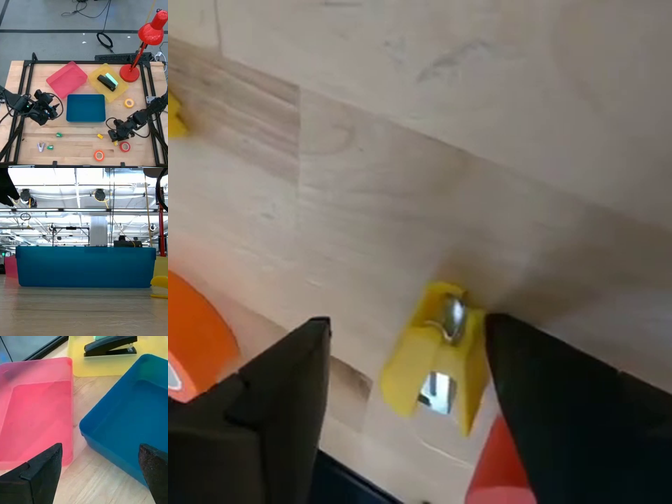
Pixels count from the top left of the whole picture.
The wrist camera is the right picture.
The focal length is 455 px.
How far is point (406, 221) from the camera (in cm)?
10.4
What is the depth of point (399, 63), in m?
0.081
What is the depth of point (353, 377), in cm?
16.1
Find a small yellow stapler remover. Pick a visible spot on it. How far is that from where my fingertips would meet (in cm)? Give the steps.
Where the fingertips would meet: pixel (409, 333), depth ≈ 10.9 cm
Small yellow stapler remover: pixel (437, 367), depth ≈ 10.1 cm
Forward = object depth − fingertip depth = 10.1 − 10.9 = -0.8 cm
Right of the fingertips ≈ 0.6 cm
Down from the fingertips ≈ 0.6 cm
Total distance = √(forward² + right² + down²) = √((-0.8)² + 0.6² + 0.6²) = 1.2 cm
